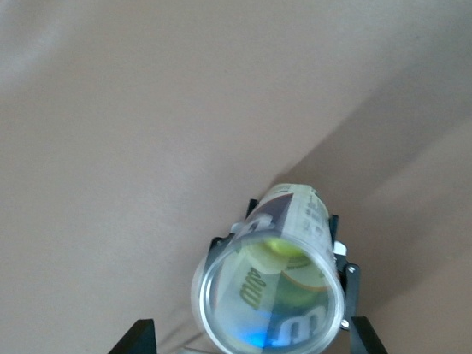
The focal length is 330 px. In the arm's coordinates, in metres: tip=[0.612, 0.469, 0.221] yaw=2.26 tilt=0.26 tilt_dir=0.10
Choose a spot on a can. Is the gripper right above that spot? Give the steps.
Can: at (295, 215)
Spot straight below the gripper: (292, 195)
Offset right in the image ~ 0.017 m
Offset up in the image ~ 0.041 m (as if seen from straight overhead; perspective puts the point's pixel below the landing spot)
Image right, in the arm's axes = (cos(yaw), sin(yaw)) = (cos(2.26), sin(2.26)) = (-0.636, 0.772)
Image up, in the arm's axes = (-sin(yaw), cos(yaw)) = (-0.772, -0.636)
Move = offset right * image right + offset up * image up = 0.017 * (-0.636, 0.772) + 0.041 * (-0.772, -0.636) = (-0.042, -0.013) m
New position = tip + move = (0.612, 0.469) + (-0.042, -0.013) = (0.570, 0.456) m
Length of the move = sqrt((-0.042)**2 + (-0.013)**2) = 0.044 m
Lined up (within 0.02 m)? 0.044 >= 0.02, so no
